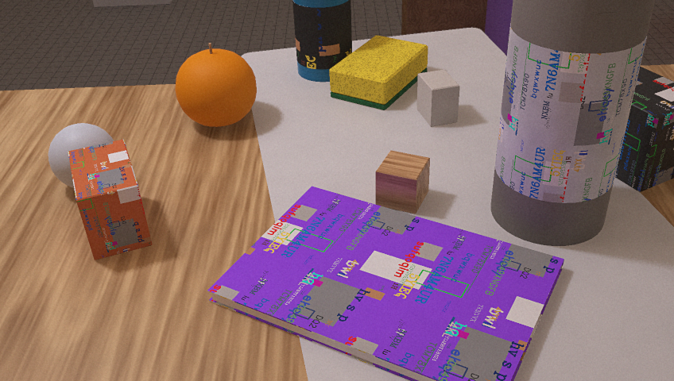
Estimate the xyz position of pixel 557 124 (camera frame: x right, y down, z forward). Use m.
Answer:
(0.148, -0.044, 0.470)

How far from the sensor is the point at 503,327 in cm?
44.7

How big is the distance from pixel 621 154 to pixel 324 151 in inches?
10.09

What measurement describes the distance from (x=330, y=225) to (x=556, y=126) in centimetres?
18.2

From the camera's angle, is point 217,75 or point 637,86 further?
point 217,75

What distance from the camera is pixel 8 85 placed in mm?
2841

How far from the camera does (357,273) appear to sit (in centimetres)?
49.4

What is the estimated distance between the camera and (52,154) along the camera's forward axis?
1.914 ft

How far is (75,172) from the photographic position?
0.530 meters

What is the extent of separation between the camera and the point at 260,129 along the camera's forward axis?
0.687 m

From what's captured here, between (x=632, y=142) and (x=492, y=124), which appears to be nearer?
(x=632, y=142)

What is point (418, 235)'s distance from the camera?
0.527m

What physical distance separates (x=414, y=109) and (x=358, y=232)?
0.220 meters

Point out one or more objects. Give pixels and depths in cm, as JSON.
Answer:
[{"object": "book", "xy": [393, 289], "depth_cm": 48.0}, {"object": "block", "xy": [438, 98], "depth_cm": 66.3}]

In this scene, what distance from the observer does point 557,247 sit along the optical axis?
1.724ft

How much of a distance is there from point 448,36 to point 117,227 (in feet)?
1.635

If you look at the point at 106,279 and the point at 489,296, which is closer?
the point at 489,296

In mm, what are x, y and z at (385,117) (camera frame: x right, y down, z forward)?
(49, -73, 699)
